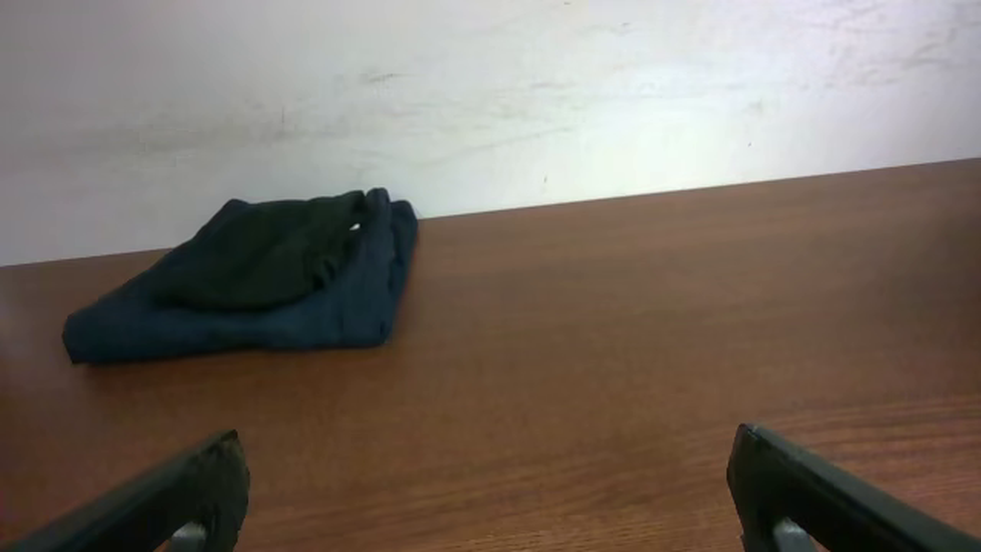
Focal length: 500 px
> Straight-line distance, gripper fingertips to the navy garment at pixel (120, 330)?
42.2 cm.
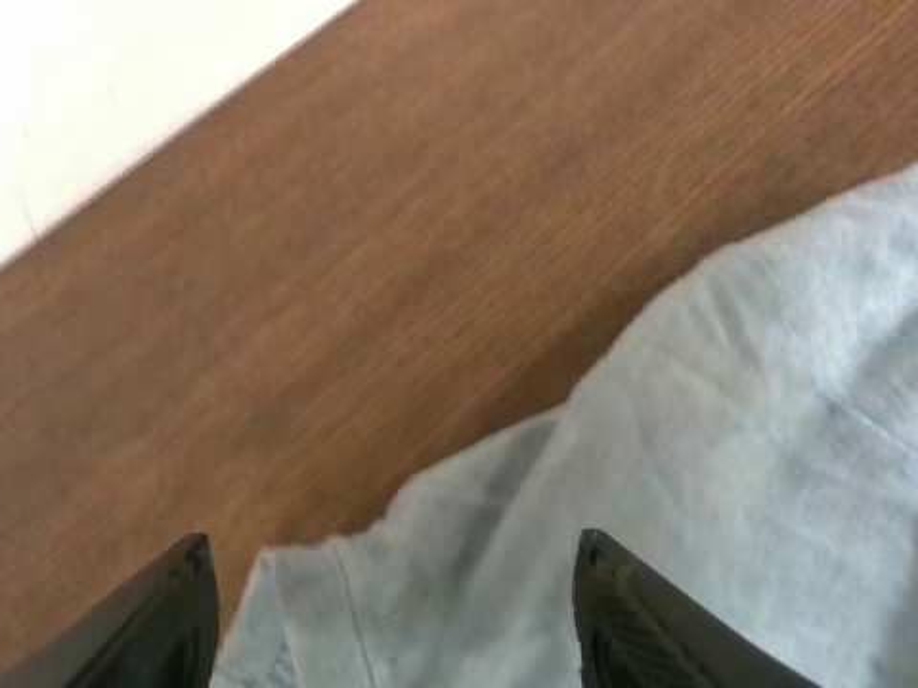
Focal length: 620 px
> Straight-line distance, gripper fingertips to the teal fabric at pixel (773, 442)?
9.3 cm.
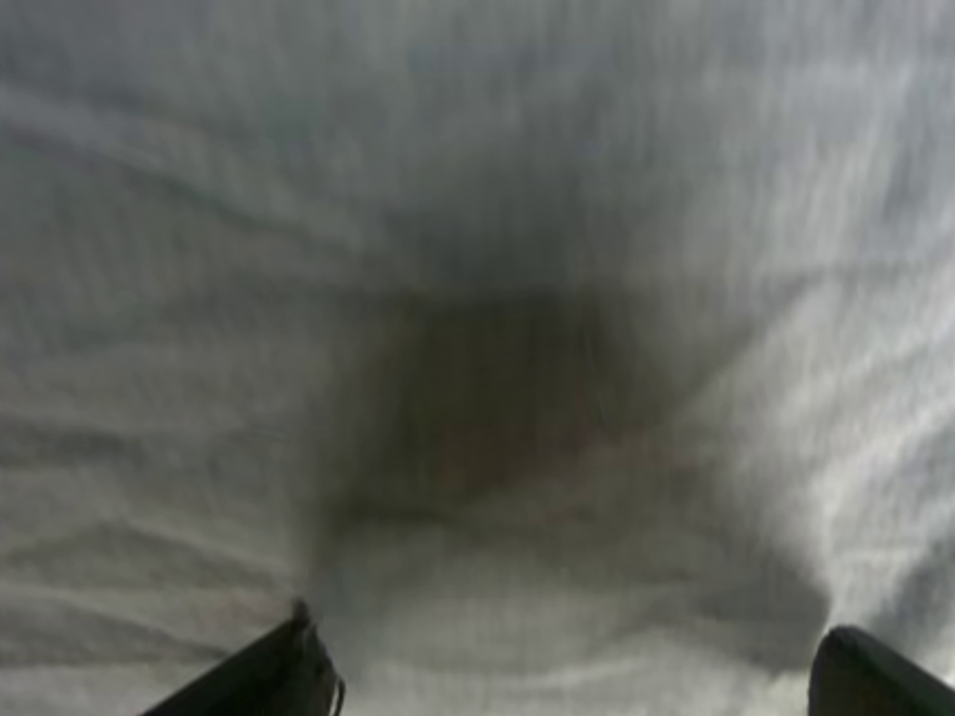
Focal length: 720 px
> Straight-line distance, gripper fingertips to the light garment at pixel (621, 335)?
4.6 cm.
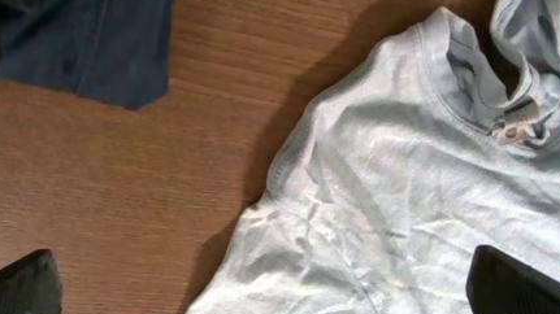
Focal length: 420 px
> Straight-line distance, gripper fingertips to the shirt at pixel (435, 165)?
17.9 cm.
